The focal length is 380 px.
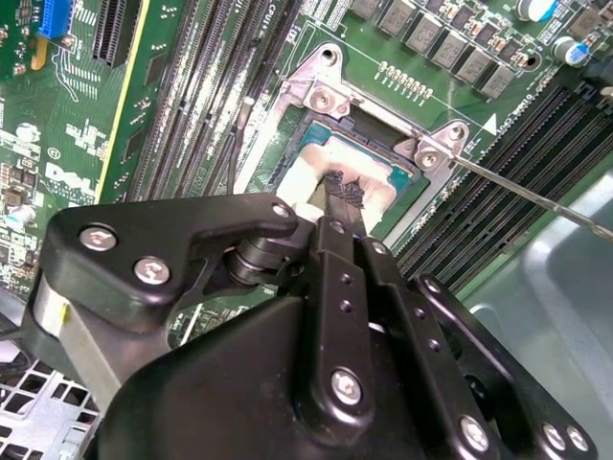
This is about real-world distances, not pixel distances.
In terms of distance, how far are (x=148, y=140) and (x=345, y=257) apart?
0.305 feet

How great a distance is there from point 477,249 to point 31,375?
0.907 feet

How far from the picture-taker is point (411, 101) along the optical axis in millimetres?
138

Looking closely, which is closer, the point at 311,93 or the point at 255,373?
the point at 255,373

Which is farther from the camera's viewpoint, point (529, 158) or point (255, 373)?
point (529, 158)

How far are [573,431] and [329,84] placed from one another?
12.0 cm

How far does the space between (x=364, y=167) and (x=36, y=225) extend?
15.7 centimetres

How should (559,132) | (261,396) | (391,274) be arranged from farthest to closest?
(559,132), (391,274), (261,396)

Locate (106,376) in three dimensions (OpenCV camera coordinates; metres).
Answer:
(-0.032, 0.024, 0.062)

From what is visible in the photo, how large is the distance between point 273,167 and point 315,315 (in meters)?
0.090

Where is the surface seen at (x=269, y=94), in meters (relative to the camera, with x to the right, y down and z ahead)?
(-0.013, -0.049, 0.138)

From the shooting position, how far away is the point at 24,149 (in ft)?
0.517

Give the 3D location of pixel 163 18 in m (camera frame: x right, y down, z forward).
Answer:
(-0.041, -0.061, 0.110)

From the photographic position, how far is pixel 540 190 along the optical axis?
0.502 ft

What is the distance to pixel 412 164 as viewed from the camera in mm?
150

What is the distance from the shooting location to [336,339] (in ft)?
0.232

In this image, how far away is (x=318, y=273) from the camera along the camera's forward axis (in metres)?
0.091

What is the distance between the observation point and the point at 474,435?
0.212 feet

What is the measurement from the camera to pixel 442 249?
6.87 inches

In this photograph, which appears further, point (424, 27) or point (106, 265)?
point (424, 27)

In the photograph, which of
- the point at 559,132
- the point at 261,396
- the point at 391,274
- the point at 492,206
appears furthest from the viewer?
the point at 492,206

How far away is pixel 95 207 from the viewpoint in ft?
0.250

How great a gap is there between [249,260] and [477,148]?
0.328 feet
